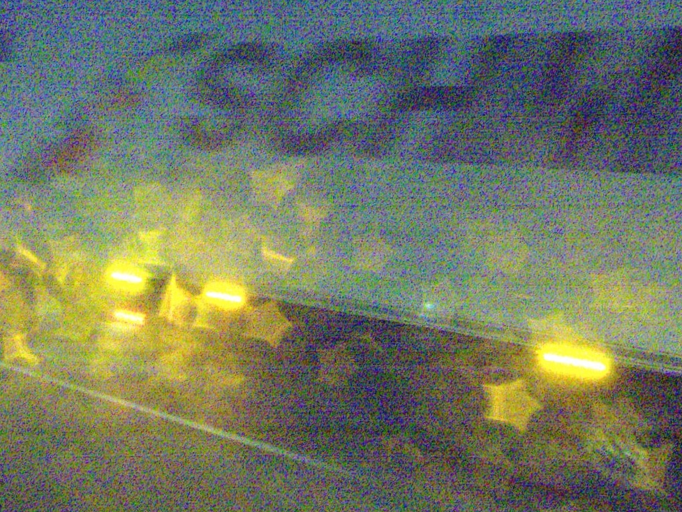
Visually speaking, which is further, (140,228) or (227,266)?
(140,228)

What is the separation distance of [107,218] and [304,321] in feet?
8.62

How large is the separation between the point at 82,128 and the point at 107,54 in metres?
0.83

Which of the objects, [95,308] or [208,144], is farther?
[95,308]

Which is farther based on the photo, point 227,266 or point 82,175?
point 82,175

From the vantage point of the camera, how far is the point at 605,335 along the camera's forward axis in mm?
5150

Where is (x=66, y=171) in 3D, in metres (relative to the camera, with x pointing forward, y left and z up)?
(7.45, 3.09, 0.92)

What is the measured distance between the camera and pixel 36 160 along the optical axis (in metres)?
7.68

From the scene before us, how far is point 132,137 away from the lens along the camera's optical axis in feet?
23.3

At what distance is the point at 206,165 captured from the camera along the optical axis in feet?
21.9

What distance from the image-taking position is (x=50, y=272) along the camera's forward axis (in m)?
7.37

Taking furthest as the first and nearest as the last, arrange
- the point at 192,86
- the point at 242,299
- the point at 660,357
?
1. the point at 192,86
2. the point at 242,299
3. the point at 660,357

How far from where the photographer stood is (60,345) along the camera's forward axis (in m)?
7.51

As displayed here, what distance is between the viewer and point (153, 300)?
6.71 meters

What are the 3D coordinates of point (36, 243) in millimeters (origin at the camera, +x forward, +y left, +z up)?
(7599, 3513, 134)

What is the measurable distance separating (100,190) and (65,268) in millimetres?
942

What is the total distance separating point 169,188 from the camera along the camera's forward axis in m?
6.83

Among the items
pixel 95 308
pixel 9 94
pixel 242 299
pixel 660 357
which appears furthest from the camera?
pixel 9 94

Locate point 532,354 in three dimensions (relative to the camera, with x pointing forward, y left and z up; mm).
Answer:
(5316, -1399, -702)

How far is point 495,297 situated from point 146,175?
3688mm

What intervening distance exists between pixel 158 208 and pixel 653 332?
4523 millimetres

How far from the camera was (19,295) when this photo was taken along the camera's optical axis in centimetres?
766

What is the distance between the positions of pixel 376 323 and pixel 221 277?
1607 millimetres
